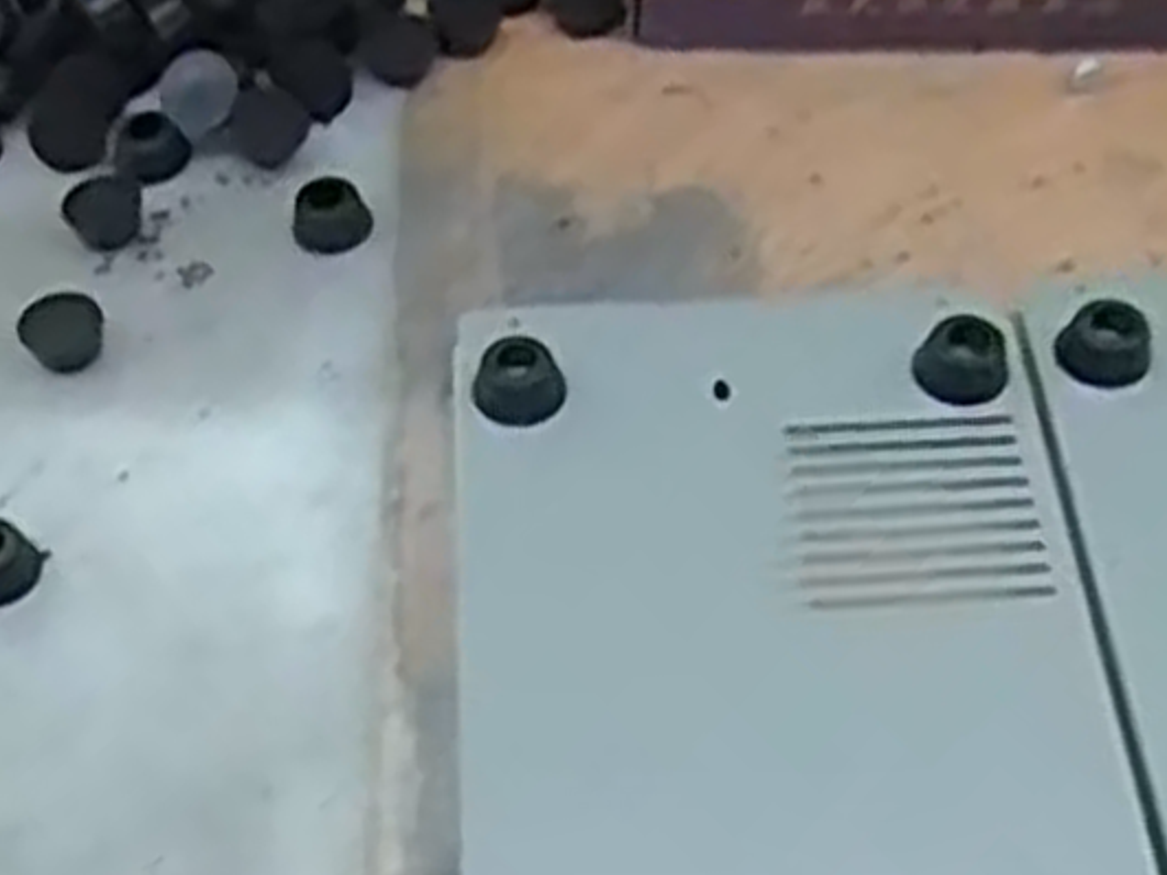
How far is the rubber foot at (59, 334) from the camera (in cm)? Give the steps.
Opposite edges: (16, 332), (104, 332)
Actual size ≈ 2.6 cm
Apparent size = 104 - 16 = 88 px
Focal length ≈ 1740 px
Distance = focal length * actual size / apparent size = 1740 * 2.6 / 88 = 51.4 cm
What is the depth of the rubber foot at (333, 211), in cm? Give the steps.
Opposite edges: (292, 223), (374, 223)
Actual size ≈ 2.5 cm
Apparent size = 374 - 292 = 82 px
Distance = focal length * actual size / apparent size = 1740 * 2.5 / 82 = 53.0 cm
